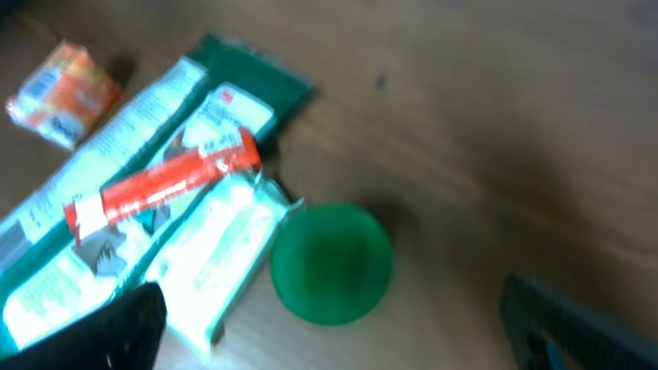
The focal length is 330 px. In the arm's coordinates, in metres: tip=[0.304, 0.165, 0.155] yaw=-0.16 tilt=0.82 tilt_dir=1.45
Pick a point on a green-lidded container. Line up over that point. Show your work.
Green-lidded container: pixel (332, 250)
Where the gripper would land: (333, 312)
Gap right in the image ≈ 0.000 m
Gap up in the image ≈ 0.031 m
Image right, in the arm's axes = (cos(yaw), sin(yaw)) = (cos(-0.16), sin(-0.16)) = (0.987, -0.159)
Image up, in the arm's axes = (-sin(yaw), cos(yaw)) = (0.159, 0.987)
Move = gap right × image right + gap up × image up = 0.000 × (0.987, -0.159) + 0.031 × (0.159, 0.987) = (0.005, 0.031) m
New position = tip + move = (0.304, 0.165) + (0.005, 0.031) = (0.309, 0.196) m
Length of the move = √(0.005² + 0.031²) = 0.031 m
Lined up before the move (within 0.02 m)? 0.031 ≥ 0.02, so no
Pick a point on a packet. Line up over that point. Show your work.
Packet: pixel (69, 90)
Where the gripper would land: (333, 312)
Gap right in the image ≈ -0.218 m
Gap up in the image ≈ 0.170 m
Image right, in the arm's axes = (cos(yaw), sin(yaw)) = (cos(-0.16), sin(-0.16)) = (0.987, -0.159)
Image up, in the arm's axes = (-sin(yaw), cos(yaw)) = (0.159, 0.987)
Move = gap right × image right + gap up × image up = -0.218 × (0.987, -0.159) + 0.170 × (0.159, 0.987) = (-0.188, 0.202) m
New position = tip + move = (0.304, 0.165) + (-0.188, 0.202) = (0.116, 0.367) m
Length of the move = √((-0.188)² + 0.202²) = 0.276 m
Lined up before the move (within 0.02 m)? 0.276 ≥ 0.02, so no
